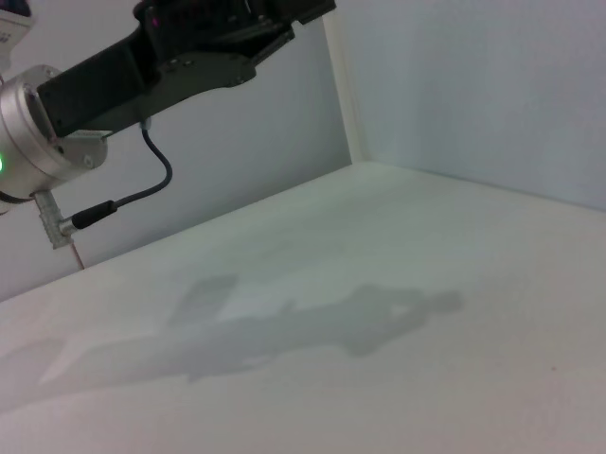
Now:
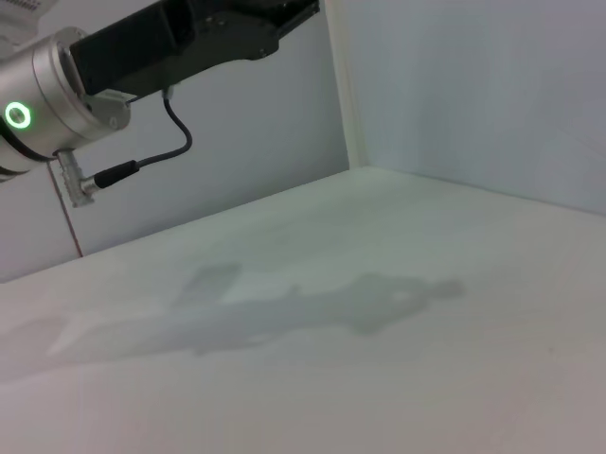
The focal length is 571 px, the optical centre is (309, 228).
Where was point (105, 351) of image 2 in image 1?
[99, 376]
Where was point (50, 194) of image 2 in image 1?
hidden
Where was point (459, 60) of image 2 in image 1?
[456, 52]
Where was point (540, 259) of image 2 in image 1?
[543, 265]
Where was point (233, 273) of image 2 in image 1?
[230, 286]
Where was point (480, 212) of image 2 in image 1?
[483, 211]
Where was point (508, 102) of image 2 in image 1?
[508, 96]
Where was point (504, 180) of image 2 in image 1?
[507, 175]
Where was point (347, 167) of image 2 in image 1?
[349, 162]
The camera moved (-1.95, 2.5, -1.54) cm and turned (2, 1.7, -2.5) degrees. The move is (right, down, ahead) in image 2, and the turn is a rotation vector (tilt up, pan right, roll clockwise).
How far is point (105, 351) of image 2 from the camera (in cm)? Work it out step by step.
Same point in image 1: (99, 376)
Lens distortion: small
Without the rotation = (99, 376) rotated by (-2, -1.7, 2.5) degrees = (71, 389)
Disparity in y = 389 - 351 = 38 px
Pixels from centre = 389 - 228 = 161 px
Depth = (focal length * move down - pixels from centre * move ahead) / disparity = (571 * 2.5 - 161 * (-1.54)) / 38 = (1427.5 - (-247.94)) / 38 = 1675.44 / 38 = 44.1 cm
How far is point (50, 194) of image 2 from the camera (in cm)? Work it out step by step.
Same point in image 1: hidden, so can't triangulate
Estimated depth ~ 61.1 cm
